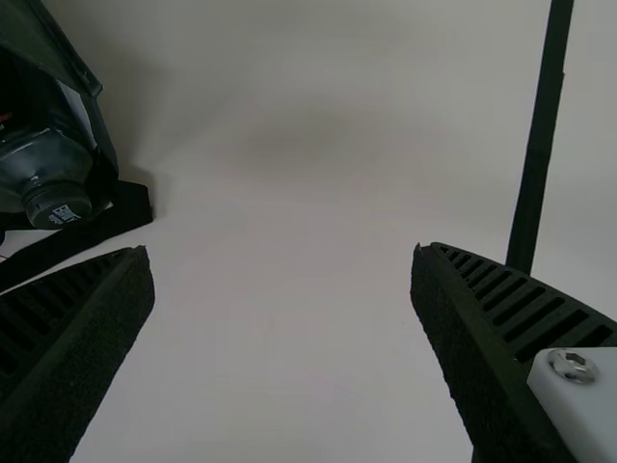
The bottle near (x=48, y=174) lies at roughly 10.6 inches from the camera.
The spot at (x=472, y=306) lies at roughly 3.3 inches from the camera.
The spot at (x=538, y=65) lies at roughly 12.4 inches from the camera.
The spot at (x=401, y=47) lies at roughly 12.7 inches from the camera.
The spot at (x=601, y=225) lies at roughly 11.4 inches from the camera.
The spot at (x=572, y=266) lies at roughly 11.2 inches from the camera.
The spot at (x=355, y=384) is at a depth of 10.9 inches.
